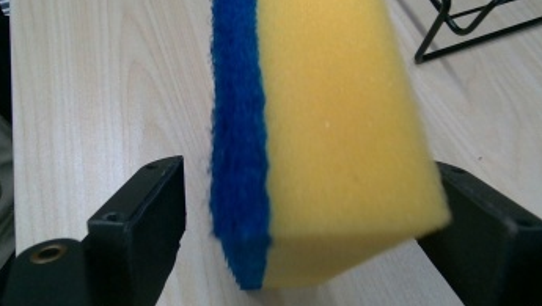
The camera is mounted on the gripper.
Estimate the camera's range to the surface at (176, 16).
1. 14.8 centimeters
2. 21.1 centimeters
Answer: 2.
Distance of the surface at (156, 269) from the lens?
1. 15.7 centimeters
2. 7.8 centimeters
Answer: 2.
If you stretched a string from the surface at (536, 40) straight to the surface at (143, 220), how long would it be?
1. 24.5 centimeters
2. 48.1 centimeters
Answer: 1.
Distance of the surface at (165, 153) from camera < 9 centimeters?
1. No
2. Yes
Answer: 1.
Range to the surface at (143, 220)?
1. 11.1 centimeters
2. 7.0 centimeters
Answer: 2.
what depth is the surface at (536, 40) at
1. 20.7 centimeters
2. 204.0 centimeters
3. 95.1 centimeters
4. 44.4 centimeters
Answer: 1.
